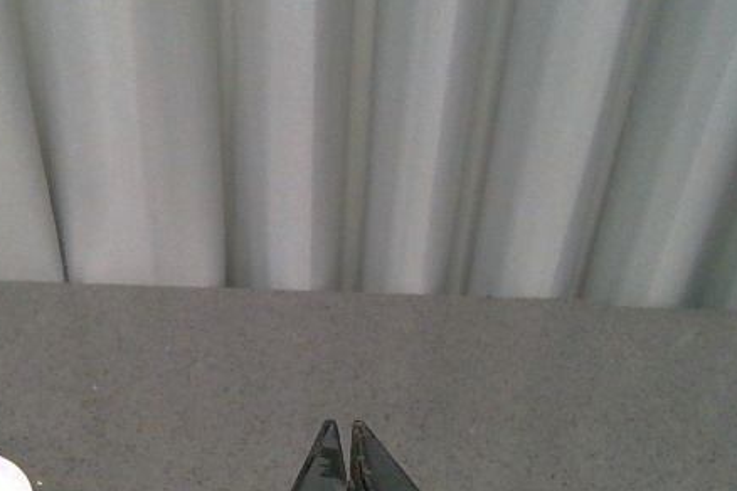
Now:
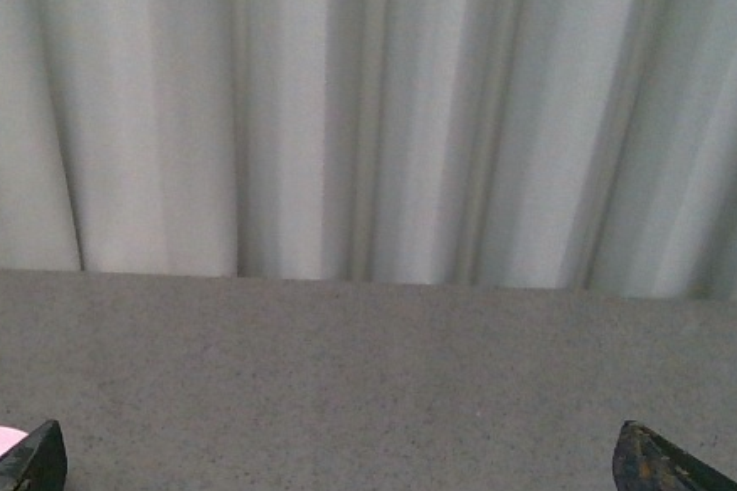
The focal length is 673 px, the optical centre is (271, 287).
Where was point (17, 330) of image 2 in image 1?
out of view
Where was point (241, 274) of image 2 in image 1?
[228, 285]
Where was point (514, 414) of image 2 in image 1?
[508, 430]
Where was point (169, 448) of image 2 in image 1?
[153, 469]
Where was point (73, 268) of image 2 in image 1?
[56, 279]
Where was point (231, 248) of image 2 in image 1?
[218, 257]
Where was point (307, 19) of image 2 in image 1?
[294, 24]
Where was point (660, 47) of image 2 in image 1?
[655, 52]
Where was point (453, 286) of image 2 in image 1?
[445, 295]
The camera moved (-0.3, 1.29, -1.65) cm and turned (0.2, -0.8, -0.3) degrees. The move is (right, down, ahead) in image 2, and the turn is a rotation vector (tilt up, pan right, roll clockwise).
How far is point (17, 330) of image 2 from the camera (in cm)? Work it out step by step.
In image 1: out of view, so can't triangulate
Depth by eye ≈ 65.3 cm
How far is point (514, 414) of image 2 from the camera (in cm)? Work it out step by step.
In image 1: (508, 430)
Lens distortion: small
Without the rotation = (508, 430) rotated by (-0.2, 0.8, 0.3) degrees = (518, 434)
Parallax in y = 434 - 414 = 20 px
Pixels from centre = 434 - 287 = 147 px
Depth = (focal length * move down - pixels from centre * move ahead) / parallax = (673 * 1.29 - 147 * (-1.65)) / 20 = (868.17 - (-242.55)) / 20 = 1110.72 / 20 = 55.5 cm
